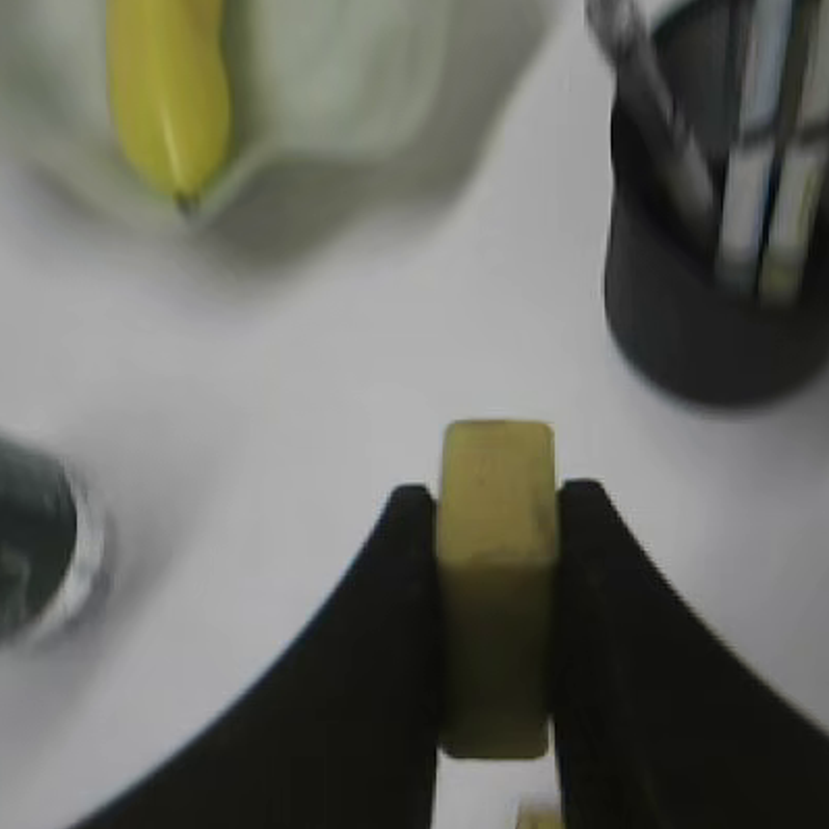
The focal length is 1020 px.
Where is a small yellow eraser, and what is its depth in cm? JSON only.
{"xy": [499, 609], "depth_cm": 10.3}
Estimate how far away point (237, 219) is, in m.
0.34
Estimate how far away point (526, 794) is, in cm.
29.5
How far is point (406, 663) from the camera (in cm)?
8.2
